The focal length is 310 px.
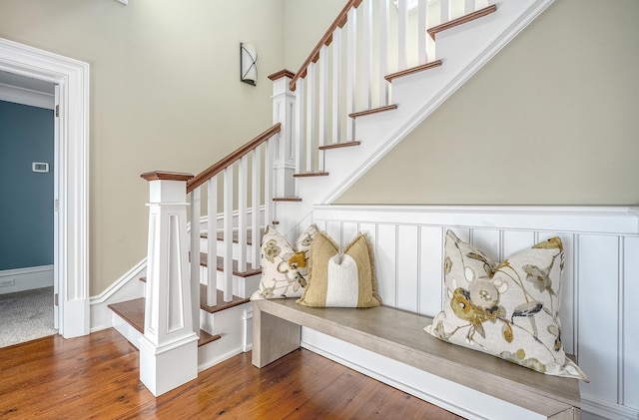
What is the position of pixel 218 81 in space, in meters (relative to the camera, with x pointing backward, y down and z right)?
(-3.12, -1.28, -1.01)

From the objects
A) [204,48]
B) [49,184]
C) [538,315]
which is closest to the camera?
[538,315]

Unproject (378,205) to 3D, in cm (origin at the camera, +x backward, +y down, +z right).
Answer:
(-183, -3, 35)

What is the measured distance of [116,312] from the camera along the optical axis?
2250 mm

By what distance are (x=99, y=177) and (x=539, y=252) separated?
9.09 ft

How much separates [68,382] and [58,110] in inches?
71.5

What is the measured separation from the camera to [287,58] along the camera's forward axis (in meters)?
3.71

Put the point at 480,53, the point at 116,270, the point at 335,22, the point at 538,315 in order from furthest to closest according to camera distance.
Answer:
the point at 116,270 > the point at 335,22 > the point at 480,53 > the point at 538,315

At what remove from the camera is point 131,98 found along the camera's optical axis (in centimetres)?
254

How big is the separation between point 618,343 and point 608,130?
800mm

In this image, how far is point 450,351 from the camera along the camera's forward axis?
47.9 inches

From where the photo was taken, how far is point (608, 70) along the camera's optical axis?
1.20 meters

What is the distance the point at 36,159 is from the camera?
3.56 meters

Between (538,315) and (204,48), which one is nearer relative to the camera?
(538,315)

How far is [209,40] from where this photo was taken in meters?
3.04

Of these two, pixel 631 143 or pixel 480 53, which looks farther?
pixel 480 53

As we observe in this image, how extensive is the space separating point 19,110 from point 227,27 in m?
2.48

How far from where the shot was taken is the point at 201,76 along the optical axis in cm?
299

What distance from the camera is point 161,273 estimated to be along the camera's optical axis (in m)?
1.60

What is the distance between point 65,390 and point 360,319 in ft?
5.14

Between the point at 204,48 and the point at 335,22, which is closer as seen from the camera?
the point at 335,22

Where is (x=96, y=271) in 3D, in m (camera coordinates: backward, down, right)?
(-2.36, 0.46, -1.67)

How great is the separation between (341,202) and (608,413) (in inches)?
59.1
